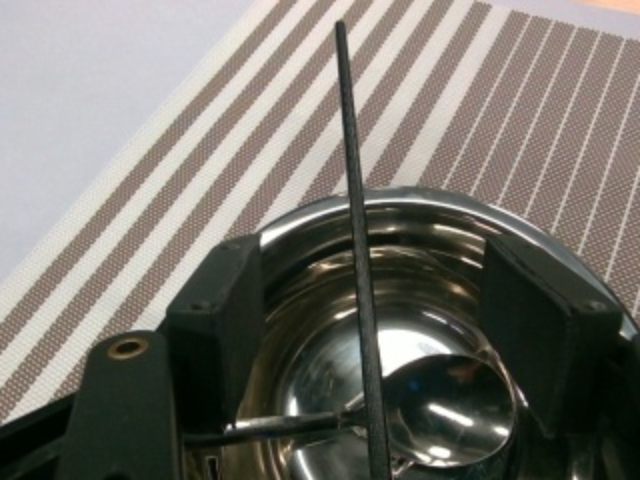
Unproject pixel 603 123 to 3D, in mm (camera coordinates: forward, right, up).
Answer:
(206, 139, 57)

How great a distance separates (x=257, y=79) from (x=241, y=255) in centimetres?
18.8

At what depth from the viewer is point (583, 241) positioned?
0.18m

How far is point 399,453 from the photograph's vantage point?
0.460 ft

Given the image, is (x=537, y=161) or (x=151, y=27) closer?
(x=537, y=161)

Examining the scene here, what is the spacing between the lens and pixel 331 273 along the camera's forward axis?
0.15m

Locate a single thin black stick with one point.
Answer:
(361, 249)

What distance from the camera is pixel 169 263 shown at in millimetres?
202

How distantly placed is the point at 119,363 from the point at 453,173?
0.17 meters

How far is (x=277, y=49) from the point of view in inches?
10.15

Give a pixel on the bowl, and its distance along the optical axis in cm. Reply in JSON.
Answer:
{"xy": [435, 215], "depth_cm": 14.1}

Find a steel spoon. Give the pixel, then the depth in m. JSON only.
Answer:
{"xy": [435, 407], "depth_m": 0.142}

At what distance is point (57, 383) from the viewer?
0.18 m

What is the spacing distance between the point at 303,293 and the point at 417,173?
9.0 centimetres

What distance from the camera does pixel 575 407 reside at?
0.233 feet

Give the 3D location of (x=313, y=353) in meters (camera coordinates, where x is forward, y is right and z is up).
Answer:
(0.160, -0.002, -0.041)

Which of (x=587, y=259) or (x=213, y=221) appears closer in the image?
(x=587, y=259)

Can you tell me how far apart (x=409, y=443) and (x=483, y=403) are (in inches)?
1.07

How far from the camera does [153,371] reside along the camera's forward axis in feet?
0.21

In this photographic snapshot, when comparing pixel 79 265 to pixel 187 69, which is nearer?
pixel 79 265
